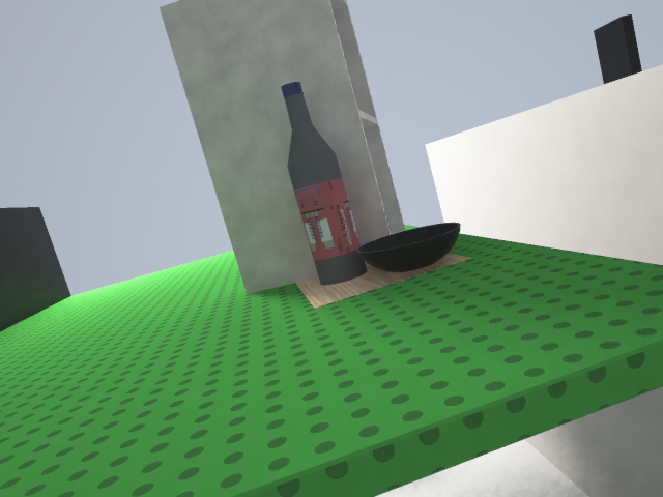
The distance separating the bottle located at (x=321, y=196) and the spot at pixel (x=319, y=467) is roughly 51.7 cm.
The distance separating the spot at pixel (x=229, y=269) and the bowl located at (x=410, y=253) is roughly 76.9 cm.
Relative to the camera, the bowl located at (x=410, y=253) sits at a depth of 68.5 cm.
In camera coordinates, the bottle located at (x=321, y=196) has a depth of 76.9 cm.
